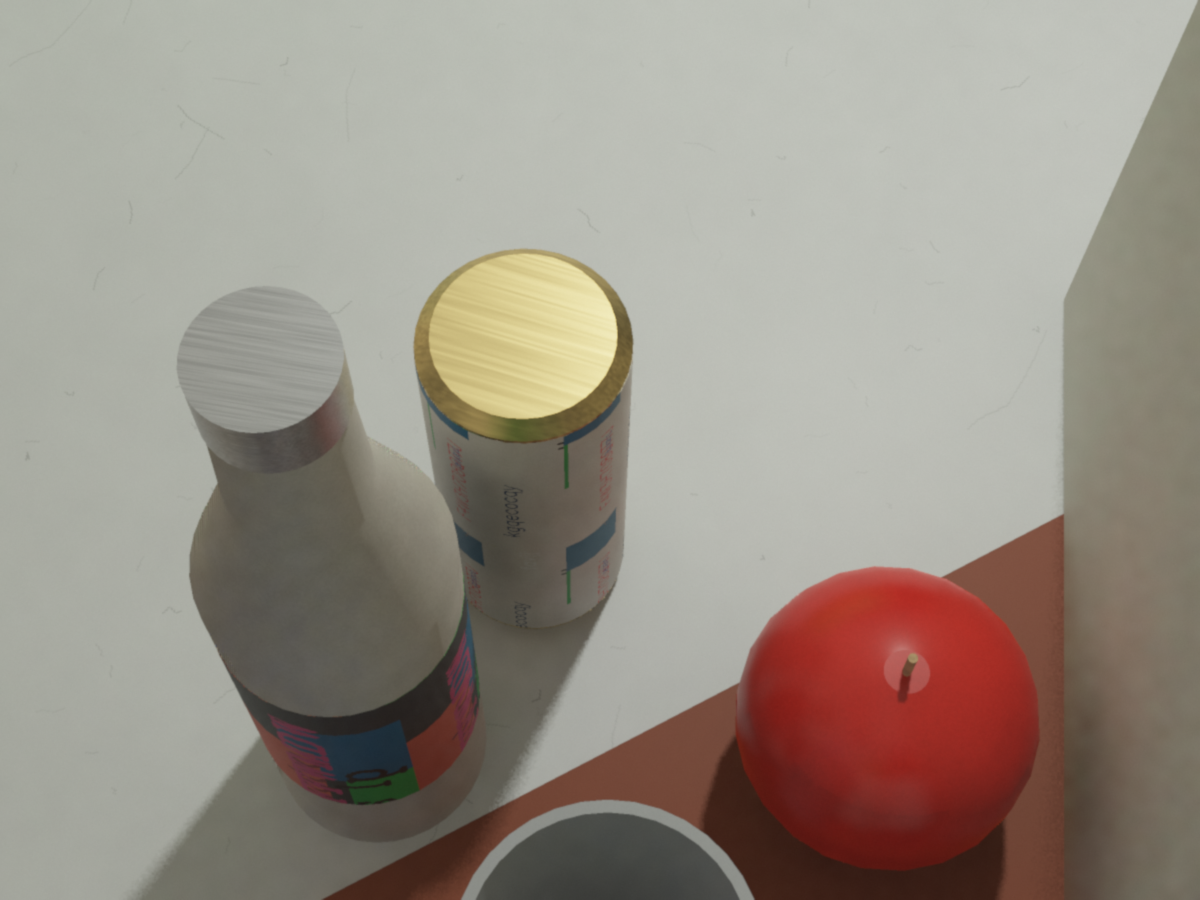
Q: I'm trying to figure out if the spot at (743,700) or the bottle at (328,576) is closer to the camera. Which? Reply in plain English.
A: The bottle at (328,576) is closest.
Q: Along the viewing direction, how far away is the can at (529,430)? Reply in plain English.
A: Maybe 44.9cm.
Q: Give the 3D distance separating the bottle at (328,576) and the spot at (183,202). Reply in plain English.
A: About 27.5cm apart.
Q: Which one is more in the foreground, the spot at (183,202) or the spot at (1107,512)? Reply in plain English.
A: Looks like the spot at (1107,512).
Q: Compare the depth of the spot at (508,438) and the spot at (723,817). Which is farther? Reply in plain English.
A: The spot at (723,817), it's more distant.
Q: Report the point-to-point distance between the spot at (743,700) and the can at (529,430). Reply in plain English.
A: My estimate is 10.8cm.
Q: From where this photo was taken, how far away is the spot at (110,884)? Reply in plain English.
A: I'd estimate 53.4cm.
